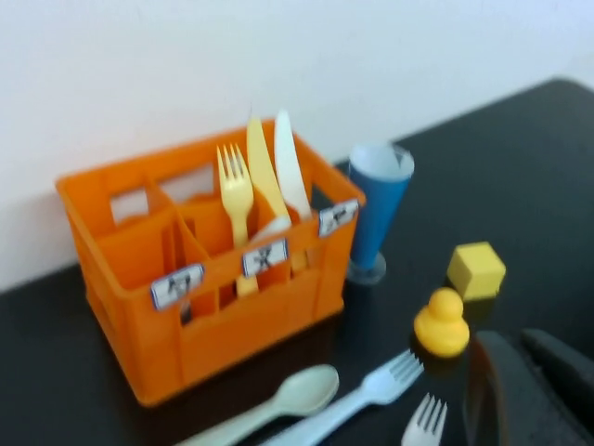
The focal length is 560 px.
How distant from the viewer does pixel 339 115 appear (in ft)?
2.276

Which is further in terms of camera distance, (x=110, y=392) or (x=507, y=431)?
(x=110, y=392)

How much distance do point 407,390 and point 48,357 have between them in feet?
1.003

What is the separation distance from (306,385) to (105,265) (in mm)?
196

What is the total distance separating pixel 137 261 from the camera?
1.555 ft

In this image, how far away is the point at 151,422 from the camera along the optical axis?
1.441 feet

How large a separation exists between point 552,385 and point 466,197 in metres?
0.674

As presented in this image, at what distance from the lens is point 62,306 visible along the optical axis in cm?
51.8

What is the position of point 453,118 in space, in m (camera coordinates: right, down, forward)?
(0.248, -0.174, 0.874)

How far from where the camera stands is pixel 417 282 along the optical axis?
1.969 ft

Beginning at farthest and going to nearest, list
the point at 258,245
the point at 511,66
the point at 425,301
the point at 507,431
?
1. the point at 511,66
2. the point at 425,301
3. the point at 258,245
4. the point at 507,431

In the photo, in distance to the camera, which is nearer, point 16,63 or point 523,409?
point 523,409

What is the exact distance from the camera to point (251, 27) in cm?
53.6

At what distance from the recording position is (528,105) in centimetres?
93.4

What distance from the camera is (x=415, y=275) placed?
1.995 ft

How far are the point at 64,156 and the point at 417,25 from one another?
1.451ft

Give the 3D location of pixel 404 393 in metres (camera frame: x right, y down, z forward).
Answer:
(0.096, 0.141, 0.487)

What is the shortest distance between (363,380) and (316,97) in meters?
0.328

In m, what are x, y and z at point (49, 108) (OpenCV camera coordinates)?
(-0.197, -0.099, 0.457)

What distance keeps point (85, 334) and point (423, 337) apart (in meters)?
0.307

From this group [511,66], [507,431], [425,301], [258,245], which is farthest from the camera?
[511,66]

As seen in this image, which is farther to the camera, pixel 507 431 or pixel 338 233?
pixel 338 233

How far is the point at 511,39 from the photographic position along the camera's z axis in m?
0.841
